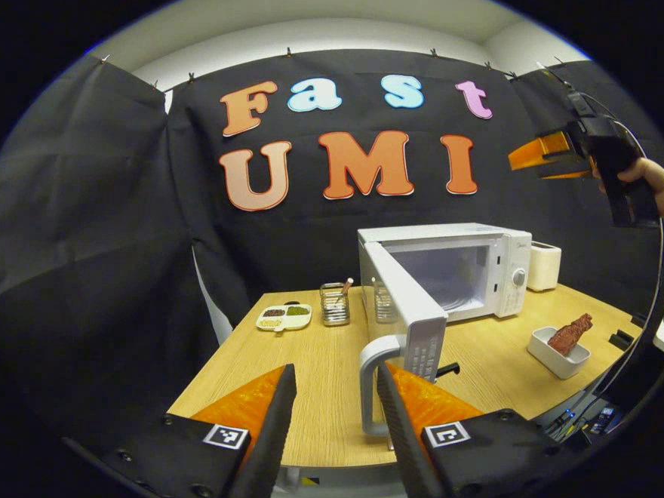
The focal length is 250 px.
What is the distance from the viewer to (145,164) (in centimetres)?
79.4

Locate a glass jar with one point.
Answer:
(336,303)

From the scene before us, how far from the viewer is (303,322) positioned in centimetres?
60.8

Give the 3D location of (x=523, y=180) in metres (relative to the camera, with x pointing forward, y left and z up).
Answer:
(0.879, -0.946, 0.406)

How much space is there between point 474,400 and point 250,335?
0.534 m

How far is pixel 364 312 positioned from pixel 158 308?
2.567 ft

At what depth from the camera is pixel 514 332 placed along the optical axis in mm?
422

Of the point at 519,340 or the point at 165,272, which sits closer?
the point at 519,340

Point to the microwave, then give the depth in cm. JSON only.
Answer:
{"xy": [452, 269], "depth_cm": 65.8}

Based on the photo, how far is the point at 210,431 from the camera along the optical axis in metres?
0.057

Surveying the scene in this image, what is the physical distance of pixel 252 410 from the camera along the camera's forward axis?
8.3cm

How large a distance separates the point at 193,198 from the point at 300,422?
1.125 meters

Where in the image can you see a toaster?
(543, 265)

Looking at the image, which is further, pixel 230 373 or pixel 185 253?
pixel 185 253

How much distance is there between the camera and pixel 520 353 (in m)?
0.340

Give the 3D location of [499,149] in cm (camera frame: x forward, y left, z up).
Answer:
(87.0, -80.1, 56.1)

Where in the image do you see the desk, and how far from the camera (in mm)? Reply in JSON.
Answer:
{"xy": [300, 356], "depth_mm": 466}

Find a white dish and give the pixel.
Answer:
[553,358]

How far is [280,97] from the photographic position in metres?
0.875

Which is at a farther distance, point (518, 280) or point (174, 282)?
point (174, 282)

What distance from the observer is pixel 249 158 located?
3.033ft

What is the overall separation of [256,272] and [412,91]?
1.197m
